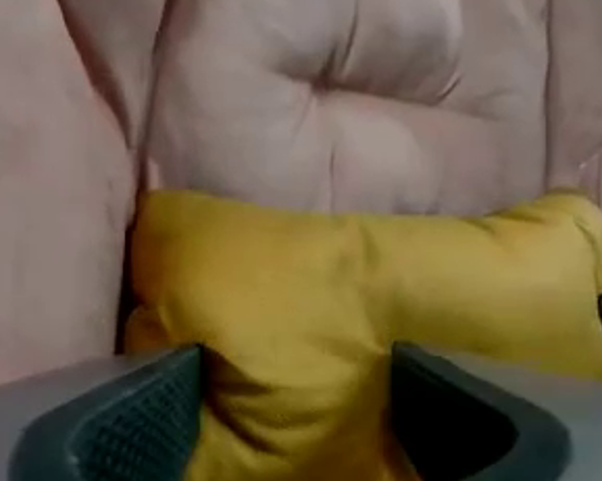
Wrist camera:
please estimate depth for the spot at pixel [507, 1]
0.203 m
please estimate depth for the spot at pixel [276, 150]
0.193 m
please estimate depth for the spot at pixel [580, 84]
0.219 m
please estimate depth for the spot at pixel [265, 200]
0.199 m
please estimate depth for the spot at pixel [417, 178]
0.237 m
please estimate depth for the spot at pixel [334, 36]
0.189 m
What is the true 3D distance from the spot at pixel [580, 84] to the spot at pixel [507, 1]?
0.107 m
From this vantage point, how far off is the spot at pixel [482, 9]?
0.205 m
